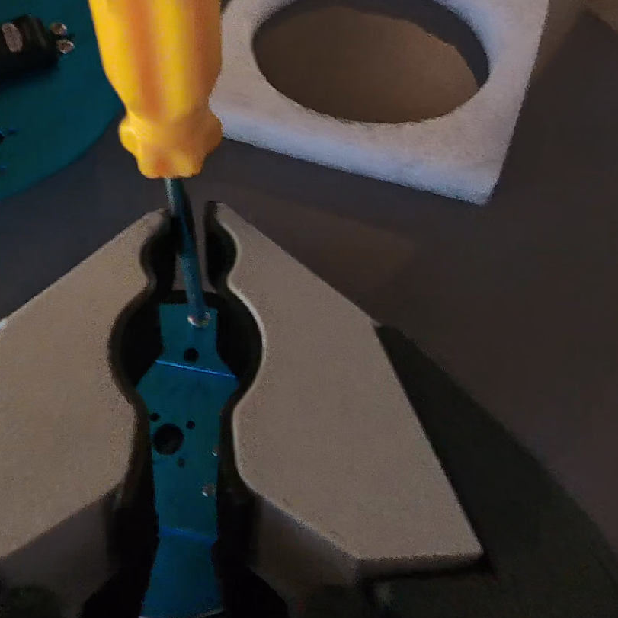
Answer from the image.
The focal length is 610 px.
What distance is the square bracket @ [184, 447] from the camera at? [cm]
15.7
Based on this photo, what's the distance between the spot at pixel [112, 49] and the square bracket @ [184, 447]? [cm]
10.5
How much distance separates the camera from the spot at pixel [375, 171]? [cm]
22.0
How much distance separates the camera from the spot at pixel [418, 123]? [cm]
22.2
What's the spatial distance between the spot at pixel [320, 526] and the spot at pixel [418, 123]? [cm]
18.0
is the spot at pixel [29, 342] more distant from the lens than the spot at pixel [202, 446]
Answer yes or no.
no
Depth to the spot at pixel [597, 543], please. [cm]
7.4
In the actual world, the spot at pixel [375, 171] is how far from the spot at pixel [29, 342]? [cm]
15.7
